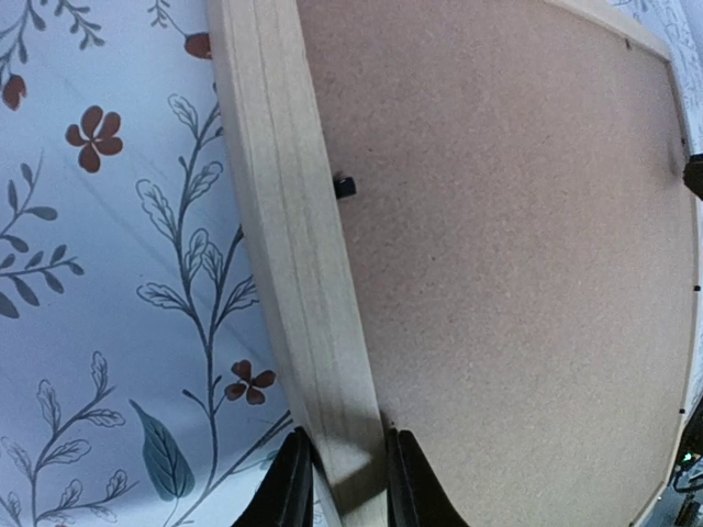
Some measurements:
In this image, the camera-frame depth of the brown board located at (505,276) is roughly 4.7 inches.
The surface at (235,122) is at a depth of 3.2 inches.
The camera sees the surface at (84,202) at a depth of 3.1 inches.
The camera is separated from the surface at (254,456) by 3.9 inches.
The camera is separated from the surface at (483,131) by 4.5 inches.
